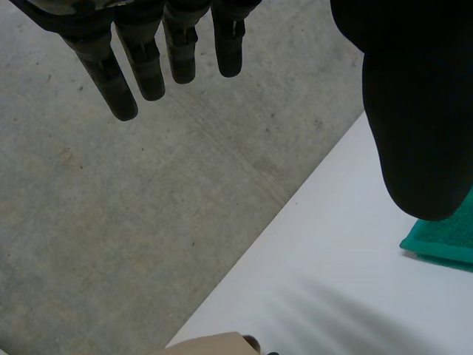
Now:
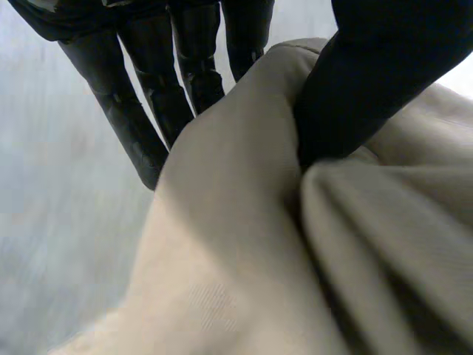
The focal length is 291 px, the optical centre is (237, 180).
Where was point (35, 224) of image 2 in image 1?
[20, 222]
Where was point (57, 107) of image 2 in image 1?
[54, 127]
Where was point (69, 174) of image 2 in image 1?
[54, 184]
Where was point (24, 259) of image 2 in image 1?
[5, 249]
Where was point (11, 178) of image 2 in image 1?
[6, 181]
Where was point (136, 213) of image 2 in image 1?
[105, 225]
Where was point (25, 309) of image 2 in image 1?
out of view
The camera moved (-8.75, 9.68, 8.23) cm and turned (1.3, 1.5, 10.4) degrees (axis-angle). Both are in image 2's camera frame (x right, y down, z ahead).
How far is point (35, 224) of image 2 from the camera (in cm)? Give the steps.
In image 1: (20, 222)
Lens distortion: small
Corrected for the turn = (20, 222) rotated by (-1.3, -1.5, -10.4) degrees = (19, 270)
Disparity in y = 270 - 224 = 46 px
Pixels from centre = 270 - 180 = 90 px
Depth = (focal length * move down - pixels from centre * move ahead) / disparity = (291 * 9.68 - 90 * 8.23) / 46 = (2816.88 - 740.7) / 46 = 2076.18 / 46 = 45.1 cm
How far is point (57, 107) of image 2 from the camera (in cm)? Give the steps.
In image 1: (54, 127)
Lens distortion: small
Corrected for the turn = (54, 127) rotated by (-1.3, -1.5, -10.4) degrees = (38, 168)
Disparity in y = 168 - 107 = 61 px
Pixels from centre = 168 - 180 = -12 px
Depth = (focal length * move down - pixels from centre * move ahead) / disparity = (291 * 9.68 - (-12) * 8.23) / 61 = (2816.88 - (-98.76)) / 61 = 2915.64 / 61 = 47.8 cm
